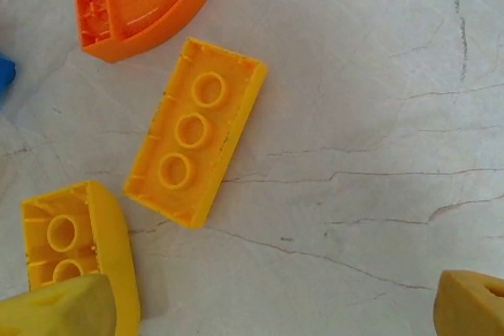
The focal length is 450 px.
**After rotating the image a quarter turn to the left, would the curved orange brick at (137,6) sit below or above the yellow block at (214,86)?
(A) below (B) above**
A

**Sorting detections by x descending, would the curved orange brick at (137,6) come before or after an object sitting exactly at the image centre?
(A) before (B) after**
B

